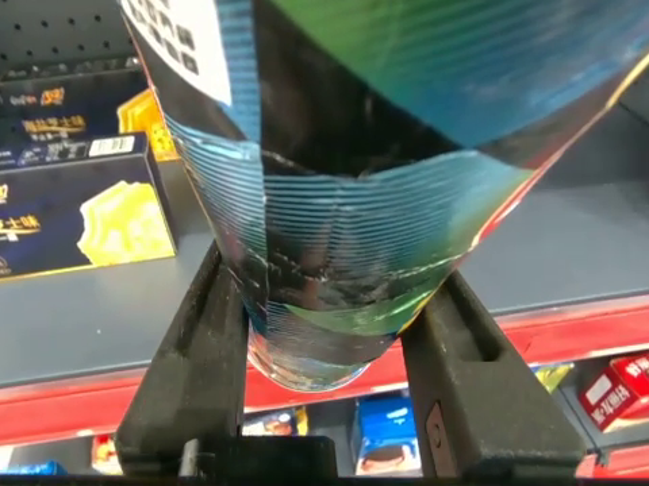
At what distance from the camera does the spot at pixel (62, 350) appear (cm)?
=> 30.2cm
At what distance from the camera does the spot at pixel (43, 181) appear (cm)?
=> 29.2cm
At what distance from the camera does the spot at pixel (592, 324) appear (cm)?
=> 35.5cm
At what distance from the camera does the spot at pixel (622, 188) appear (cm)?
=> 46.0cm
